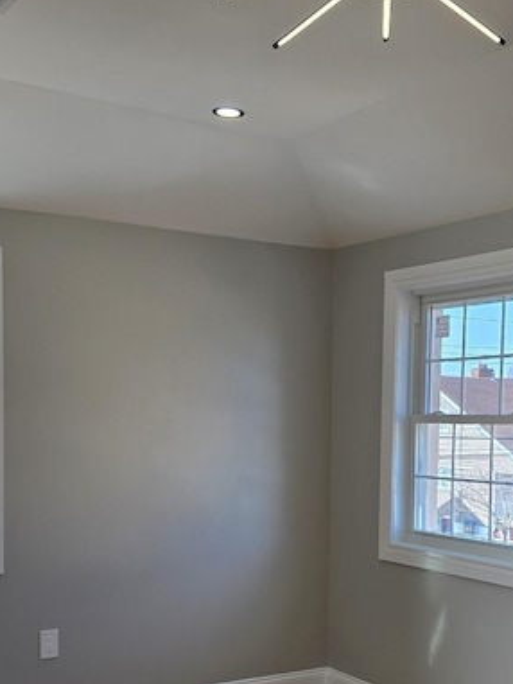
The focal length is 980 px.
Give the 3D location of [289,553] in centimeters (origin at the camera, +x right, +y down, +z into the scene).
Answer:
(17, 108, 491)

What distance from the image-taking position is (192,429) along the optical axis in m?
4.68

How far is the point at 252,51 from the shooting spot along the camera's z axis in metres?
3.24

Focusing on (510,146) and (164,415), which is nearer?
(510,146)

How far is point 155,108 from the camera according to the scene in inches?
153

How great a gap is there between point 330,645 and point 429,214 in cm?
225

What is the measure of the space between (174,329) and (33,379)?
0.71 m

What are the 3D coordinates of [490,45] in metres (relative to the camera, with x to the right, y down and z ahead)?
(0.73, -0.90, 3.12)

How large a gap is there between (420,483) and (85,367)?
64.3 inches

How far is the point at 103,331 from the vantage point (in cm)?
447

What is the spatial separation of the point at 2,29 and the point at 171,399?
192 cm

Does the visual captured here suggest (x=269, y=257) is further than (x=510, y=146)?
Yes

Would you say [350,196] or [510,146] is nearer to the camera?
[510,146]

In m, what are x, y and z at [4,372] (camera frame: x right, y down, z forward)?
(-1.05, 0.14, 4.25)

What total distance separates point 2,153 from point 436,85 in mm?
1677

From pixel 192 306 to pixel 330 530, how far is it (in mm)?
1357

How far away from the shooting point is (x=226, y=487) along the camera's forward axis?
475 cm

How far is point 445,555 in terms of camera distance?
13.8 feet

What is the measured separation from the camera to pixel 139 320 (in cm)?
456

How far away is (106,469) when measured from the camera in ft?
14.6

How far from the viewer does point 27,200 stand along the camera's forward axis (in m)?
4.27
